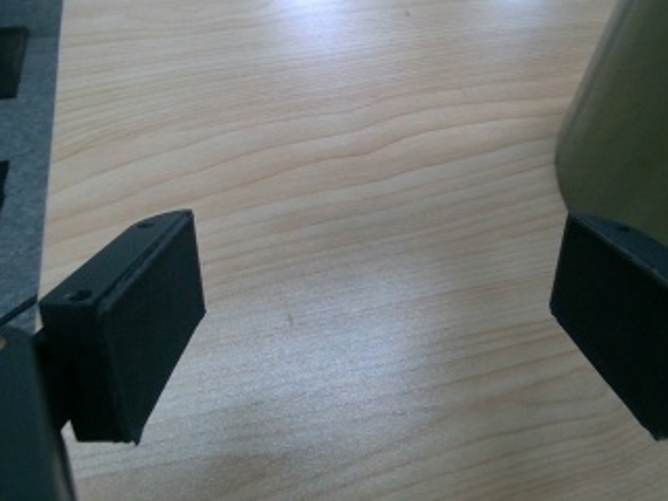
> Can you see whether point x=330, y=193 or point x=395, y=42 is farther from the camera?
point x=395, y=42
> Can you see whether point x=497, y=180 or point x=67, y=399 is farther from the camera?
point x=497, y=180
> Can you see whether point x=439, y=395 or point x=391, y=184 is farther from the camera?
point x=391, y=184
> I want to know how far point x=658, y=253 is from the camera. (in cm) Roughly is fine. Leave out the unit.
8
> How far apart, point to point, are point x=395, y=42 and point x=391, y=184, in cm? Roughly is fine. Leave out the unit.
10
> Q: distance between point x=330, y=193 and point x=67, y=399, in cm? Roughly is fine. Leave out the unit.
12
